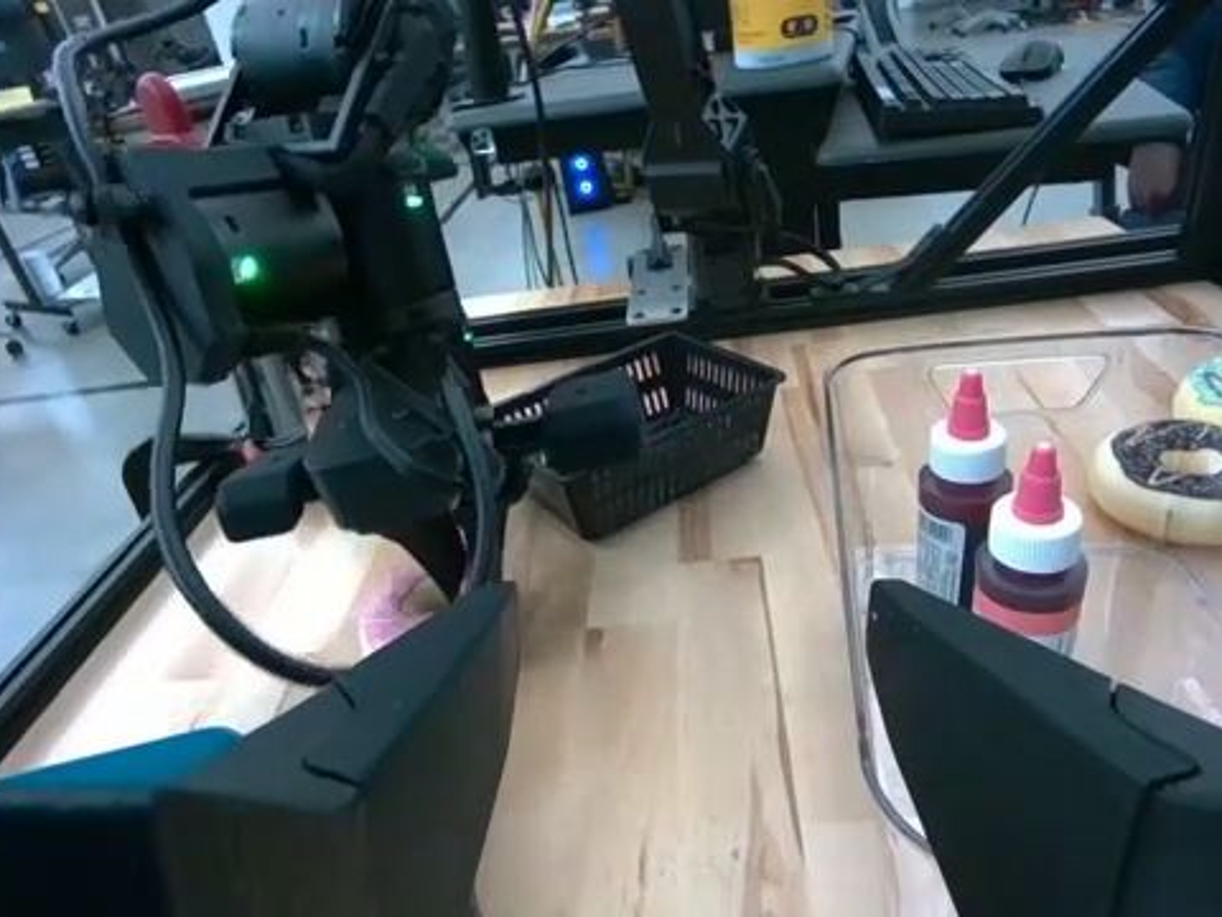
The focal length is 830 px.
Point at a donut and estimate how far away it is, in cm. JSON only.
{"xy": [1190, 482], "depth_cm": 37.6}
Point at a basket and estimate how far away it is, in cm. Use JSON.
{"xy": [703, 449], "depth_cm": 46.8}
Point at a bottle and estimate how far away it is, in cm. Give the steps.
Position in the image: (1032, 556)
Endpoints: (989, 534), (1084, 554)
Size in the image = √((1084 − 989)² + (554 − 534)²) = 97 px
Actual size ≈ 2.9 cm
Depth = focal length × actual size / size in the image = 830 × 2.9 / 97 = 24.8 cm
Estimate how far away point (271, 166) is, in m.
0.287
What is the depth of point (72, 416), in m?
3.075
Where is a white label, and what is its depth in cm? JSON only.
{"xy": [940, 536], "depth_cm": 32.0}
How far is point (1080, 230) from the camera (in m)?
0.706
